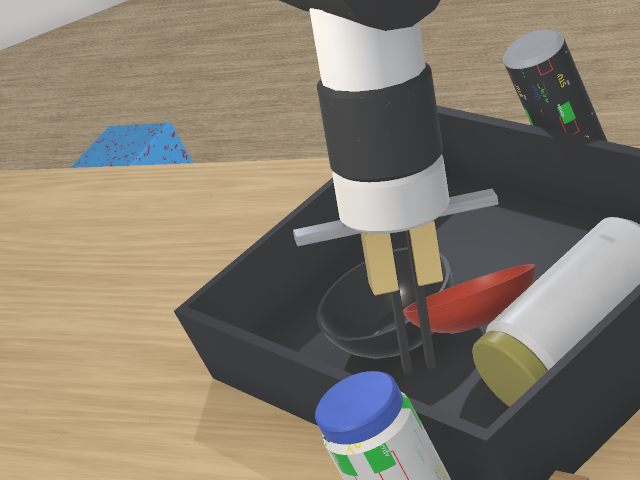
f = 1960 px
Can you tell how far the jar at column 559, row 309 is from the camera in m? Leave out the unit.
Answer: 1.39
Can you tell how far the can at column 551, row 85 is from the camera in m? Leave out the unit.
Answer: 1.59
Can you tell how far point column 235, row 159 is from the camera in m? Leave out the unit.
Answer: 3.95
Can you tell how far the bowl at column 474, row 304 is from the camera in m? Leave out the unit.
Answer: 1.42
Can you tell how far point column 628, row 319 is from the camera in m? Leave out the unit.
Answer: 1.36
